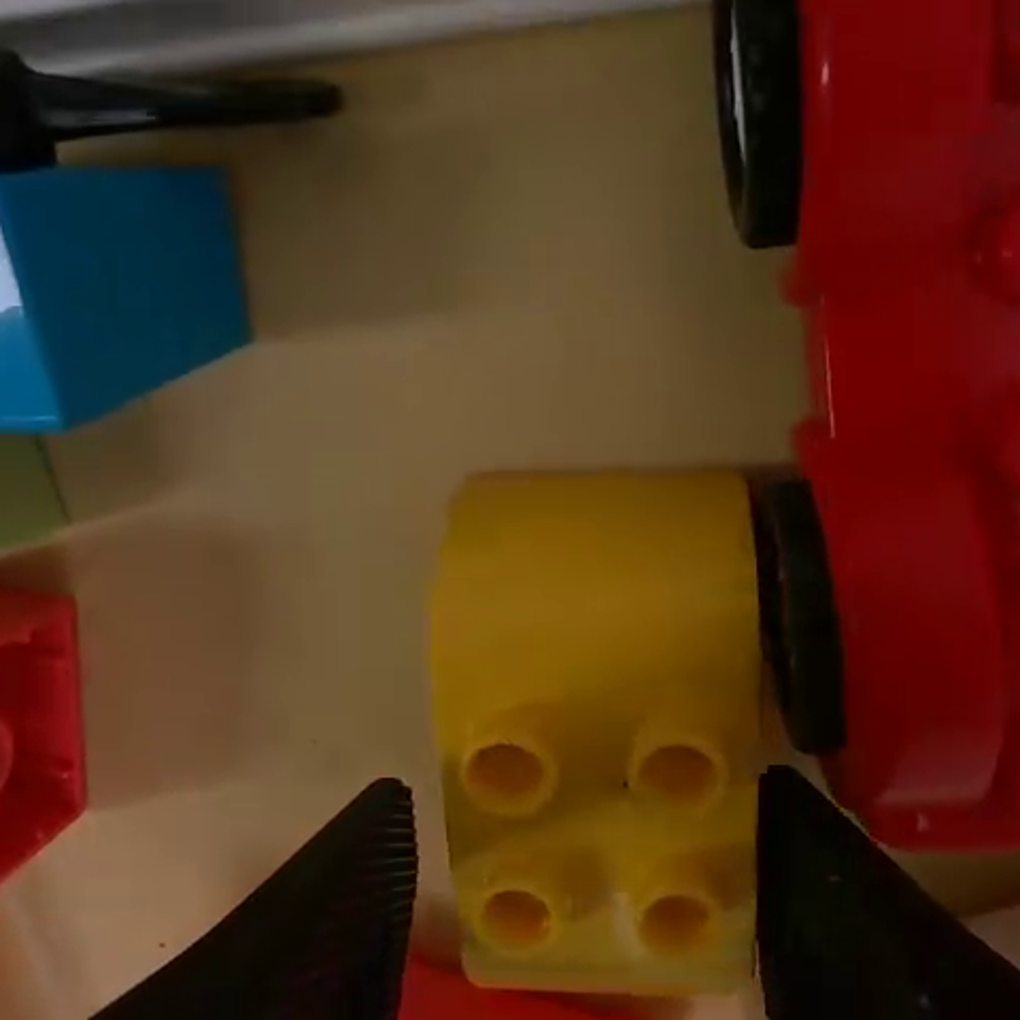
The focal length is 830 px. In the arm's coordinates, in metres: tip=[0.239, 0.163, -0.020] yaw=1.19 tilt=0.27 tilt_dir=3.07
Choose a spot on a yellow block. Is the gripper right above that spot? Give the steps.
Yellow block: at (593, 640)
Where the gripper would land: (585, 819)
Offset right in the picture ~ 0.003 m
Offset up in the picture ~ 0.026 m
Picture right, in the arm's axes = (cos(yaw), sin(yaw)) = (cos(1.19), sin(1.19)) = (0.372, 0.928)
Picture up, in the arm's axes = (-sin(yaw), cos(yaw)) = (-0.928, 0.372)
Move = offset right * picture right + offset up * picture up = 0.003 * (0.372, 0.928) + 0.026 * (-0.928, 0.372) = (-0.023, 0.012) m
Goal = tip + move = (0.239, 0.163) + (-0.023, 0.012) = (0.216, 0.175) m
Distance to move = sqrt((-0.023)**2 + 0.012**2) = 0.026 m
Lined up (within 0.02 m)? 0.026 >= 0.02, so no
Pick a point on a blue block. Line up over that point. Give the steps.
Blue block: at (126, 290)
Where the gripper would land: (585, 819)
Offset right in the picture ~ -0.040 m
Offset up in the picture ~ 0.058 m
Picture right, in the arm's axes = (cos(yaw), sin(yaw)) = (cos(1.19), sin(1.19)) = (0.372, 0.928)
Picture up, in the arm's axes = (-sin(yaw), cos(yaw)) = (-0.928, 0.372)
Move = offset right * picture right + offset up * picture up = -0.040 * (0.372, 0.928) + 0.058 * (-0.928, 0.372) = (-0.069, -0.016) m
Goal = tip + move = (0.239, 0.163) + (-0.069, -0.016) = (0.170, 0.147) m
Distance to move = sqrt((-0.069)**2 + (-0.016)**2) = 0.071 m
Lined up before moving (within 0.02 m)? 0.071 >= 0.02, so no
